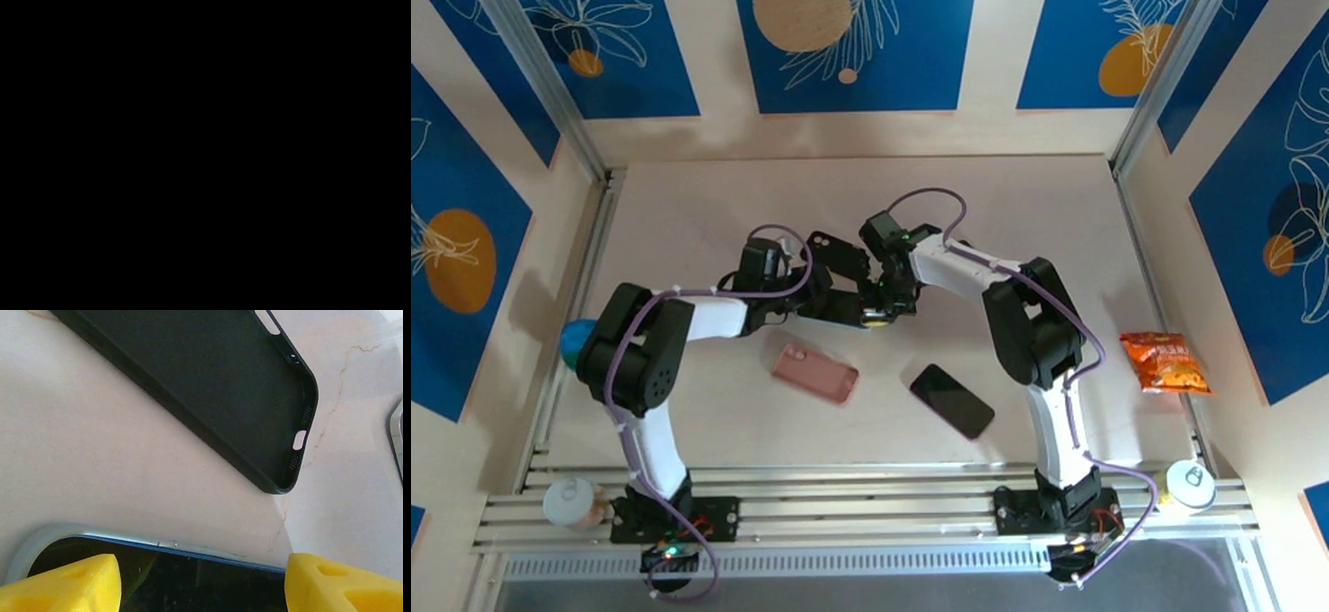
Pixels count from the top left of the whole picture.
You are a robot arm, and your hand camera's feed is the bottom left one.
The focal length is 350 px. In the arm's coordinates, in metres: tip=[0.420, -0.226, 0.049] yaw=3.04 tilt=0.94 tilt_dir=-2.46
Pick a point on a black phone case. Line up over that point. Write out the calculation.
Black phone case: pixel (178, 327)
Where the gripper would land: (144, 560)
Gap right in the picture ≈ 0.014 m
Gap up in the picture ≈ 0.085 m
Picture right, in the arm's axes = (cos(yaw), sin(yaw)) = (cos(3.04), sin(3.04)) = (-0.995, 0.101)
Picture up, in the arm's axes = (-sin(yaw), cos(yaw)) = (-0.101, -0.995)
Move = gap right × picture right + gap up × picture up = 0.014 × (-0.995, 0.101) + 0.085 × (-0.101, -0.995) = (-0.023, -0.083) m
New position = tip + move = (0.420, -0.226) + (-0.023, -0.083) = (0.397, -0.309) m
Distance to move = √((-0.023)² + (-0.083)²) = 0.086 m
Lined up already (within 0.02 m)? 0.086 ≥ 0.02, so no
